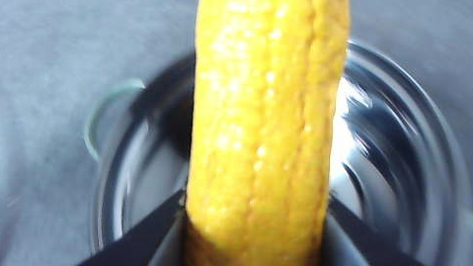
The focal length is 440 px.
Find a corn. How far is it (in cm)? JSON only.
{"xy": [270, 97], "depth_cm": 9.6}
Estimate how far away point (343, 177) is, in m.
0.371
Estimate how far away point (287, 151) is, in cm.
9.7
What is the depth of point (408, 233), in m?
0.293
